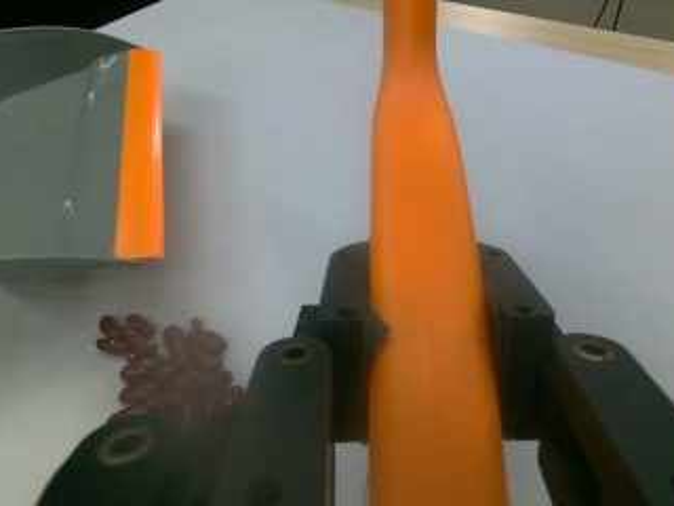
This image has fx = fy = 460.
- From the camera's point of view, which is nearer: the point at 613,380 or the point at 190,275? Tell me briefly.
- The point at 613,380, it seems.
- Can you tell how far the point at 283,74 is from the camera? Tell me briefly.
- 0.347 m from the camera.
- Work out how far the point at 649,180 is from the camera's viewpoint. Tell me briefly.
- Close to 0.223 m.
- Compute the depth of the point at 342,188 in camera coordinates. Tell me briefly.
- 0.250 m.
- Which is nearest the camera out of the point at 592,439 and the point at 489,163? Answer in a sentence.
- The point at 592,439 is nearer.
